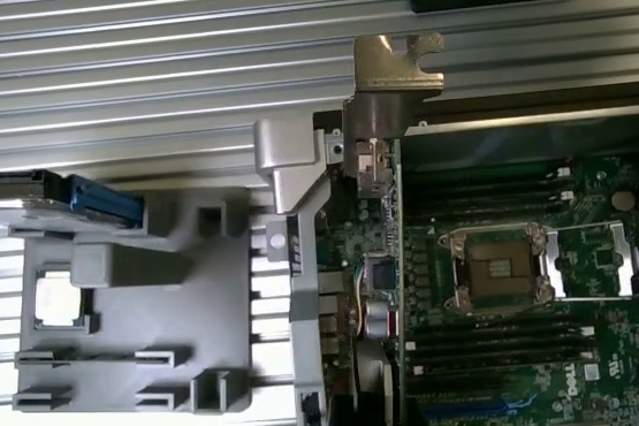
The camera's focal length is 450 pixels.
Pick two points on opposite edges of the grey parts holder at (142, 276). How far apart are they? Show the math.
Real size ~ 21.7 cm
Opposite edges: (23, 301), (249, 301)
Size in the image = 249 - 23 = 226 px
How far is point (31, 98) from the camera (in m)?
0.459
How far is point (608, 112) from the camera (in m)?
0.256
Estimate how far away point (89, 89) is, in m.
0.458
